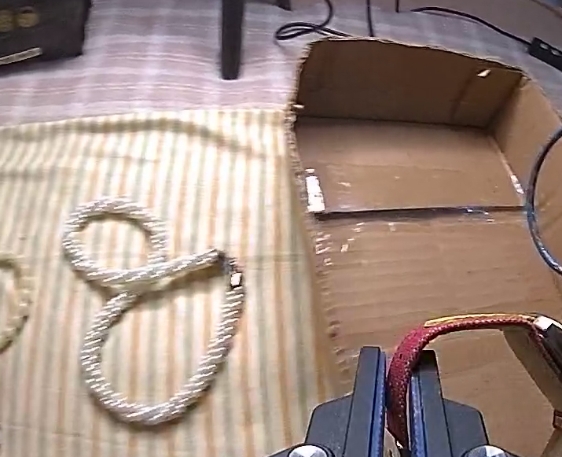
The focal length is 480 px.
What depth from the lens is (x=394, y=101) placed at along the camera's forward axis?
0.312m

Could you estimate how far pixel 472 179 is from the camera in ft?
0.991

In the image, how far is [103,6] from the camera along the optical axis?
1.233 ft

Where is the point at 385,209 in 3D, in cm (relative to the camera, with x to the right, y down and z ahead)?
(6.1, -1.1, 28.1)

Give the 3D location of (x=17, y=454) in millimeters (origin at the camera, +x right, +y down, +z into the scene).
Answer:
(-132, 102, 189)

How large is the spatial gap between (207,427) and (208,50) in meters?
0.269

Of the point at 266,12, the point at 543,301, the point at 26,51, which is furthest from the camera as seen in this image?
the point at 266,12

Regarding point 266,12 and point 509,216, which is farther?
point 266,12

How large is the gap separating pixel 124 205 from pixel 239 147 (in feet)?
0.260

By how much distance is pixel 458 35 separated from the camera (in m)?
0.418

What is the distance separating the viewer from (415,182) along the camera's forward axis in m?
0.295

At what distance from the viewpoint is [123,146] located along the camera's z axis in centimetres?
28.8

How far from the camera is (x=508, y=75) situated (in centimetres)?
29.6

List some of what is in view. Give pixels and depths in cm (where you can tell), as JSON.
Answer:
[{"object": "bangle", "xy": [549, 240]}, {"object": "white rope necklace", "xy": [156, 311]}, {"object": "wristwatch", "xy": [557, 366], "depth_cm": 11.0}]

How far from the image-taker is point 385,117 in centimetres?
32.1

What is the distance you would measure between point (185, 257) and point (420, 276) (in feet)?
0.419

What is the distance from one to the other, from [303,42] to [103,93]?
0.538ft

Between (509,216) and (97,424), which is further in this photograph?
(509,216)
